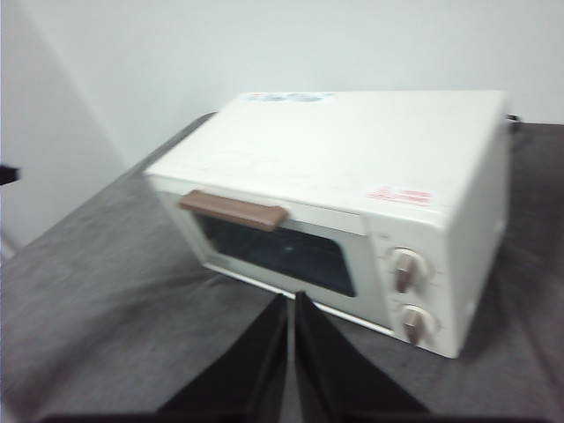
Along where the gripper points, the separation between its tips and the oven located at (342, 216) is 21 centimeters.
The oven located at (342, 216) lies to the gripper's right.
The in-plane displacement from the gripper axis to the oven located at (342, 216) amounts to 4 centimeters to the right and 5 centimeters down.
